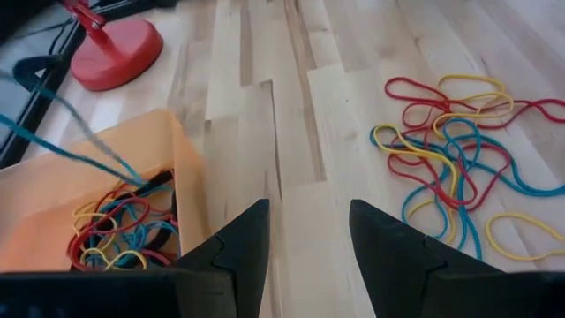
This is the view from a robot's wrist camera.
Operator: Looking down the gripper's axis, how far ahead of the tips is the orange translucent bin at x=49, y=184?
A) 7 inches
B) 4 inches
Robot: A
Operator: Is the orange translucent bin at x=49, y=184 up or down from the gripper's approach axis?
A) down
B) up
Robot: A
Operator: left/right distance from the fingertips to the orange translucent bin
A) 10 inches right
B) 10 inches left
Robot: B
